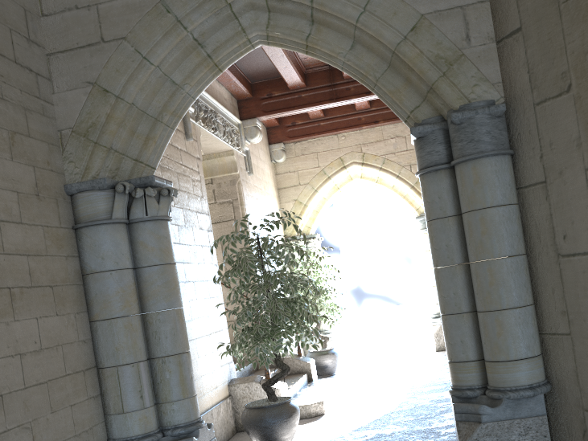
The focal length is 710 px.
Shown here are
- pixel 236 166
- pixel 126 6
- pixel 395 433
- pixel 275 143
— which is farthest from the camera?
pixel 275 143

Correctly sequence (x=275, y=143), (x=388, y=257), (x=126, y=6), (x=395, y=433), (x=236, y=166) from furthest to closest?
(x=388, y=257)
(x=275, y=143)
(x=236, y=166)
(x=395, y=433)
(x=126, y=6)

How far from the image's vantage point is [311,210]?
9340mm

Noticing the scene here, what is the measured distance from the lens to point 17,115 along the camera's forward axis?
3.25 m

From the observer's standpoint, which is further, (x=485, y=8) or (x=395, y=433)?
(x=395, y=433)

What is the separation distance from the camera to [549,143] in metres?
3.07

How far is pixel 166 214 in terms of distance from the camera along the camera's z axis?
12.2 feet

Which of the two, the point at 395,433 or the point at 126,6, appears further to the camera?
the point at 395,433

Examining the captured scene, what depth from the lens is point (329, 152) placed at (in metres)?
9.25

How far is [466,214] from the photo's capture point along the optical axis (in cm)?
327

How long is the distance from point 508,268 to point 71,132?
7.18 feet

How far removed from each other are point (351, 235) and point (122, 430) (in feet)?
25.7

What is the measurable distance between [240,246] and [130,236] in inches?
143

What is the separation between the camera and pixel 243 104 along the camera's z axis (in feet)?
25.6

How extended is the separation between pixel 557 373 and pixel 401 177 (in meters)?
6.06

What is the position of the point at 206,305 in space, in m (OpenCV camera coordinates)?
(-0.67, 0.65, 5.43)

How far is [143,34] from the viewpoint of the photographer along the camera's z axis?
11.7 feet

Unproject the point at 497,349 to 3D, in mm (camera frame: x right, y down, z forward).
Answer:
(921, 580, 3154)

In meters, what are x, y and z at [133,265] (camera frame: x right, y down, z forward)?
(-0.81, 0.23, 3.64)

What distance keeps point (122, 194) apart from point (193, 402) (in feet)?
3.64

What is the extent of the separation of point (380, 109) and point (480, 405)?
6.31 m

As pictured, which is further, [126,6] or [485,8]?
[126,6]

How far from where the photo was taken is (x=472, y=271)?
3267 millimetres
